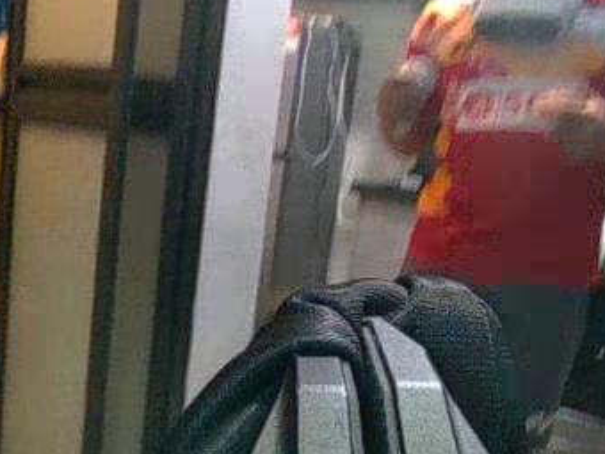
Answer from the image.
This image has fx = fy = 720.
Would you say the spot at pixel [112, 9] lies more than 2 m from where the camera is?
No.
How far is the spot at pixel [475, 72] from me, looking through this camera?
Roughly 1.201 m from the viewpoint.
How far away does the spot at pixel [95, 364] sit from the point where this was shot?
About 0.997 m.
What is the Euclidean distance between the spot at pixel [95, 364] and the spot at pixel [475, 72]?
The distance is about 0.767 m.
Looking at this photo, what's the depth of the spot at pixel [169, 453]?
I'd estimate 0.090 m.
